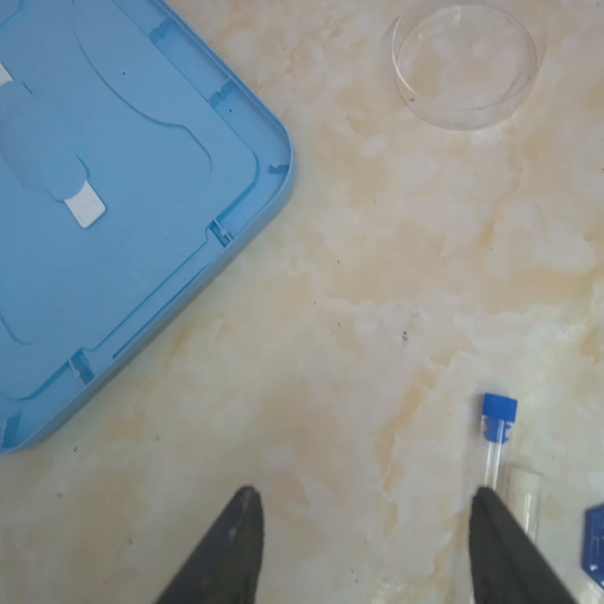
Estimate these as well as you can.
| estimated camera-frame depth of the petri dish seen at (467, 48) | 27.9 cm |
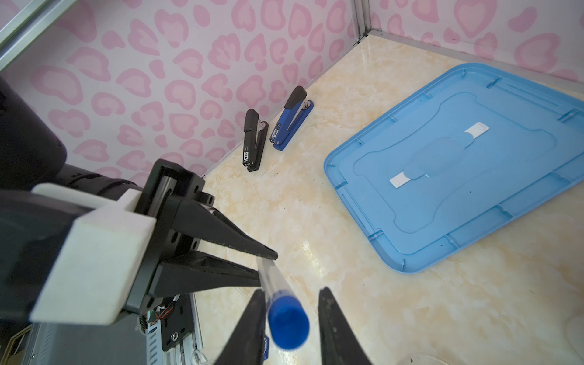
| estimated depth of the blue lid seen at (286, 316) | 8.0 cm |
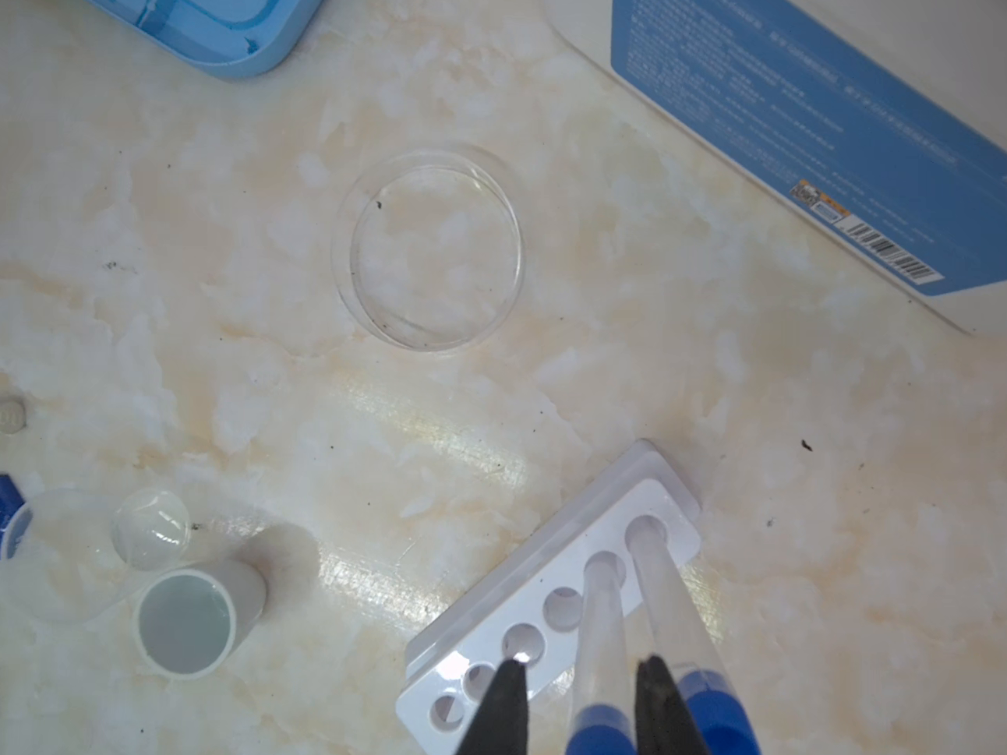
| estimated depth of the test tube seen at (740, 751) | 8.0 cm |
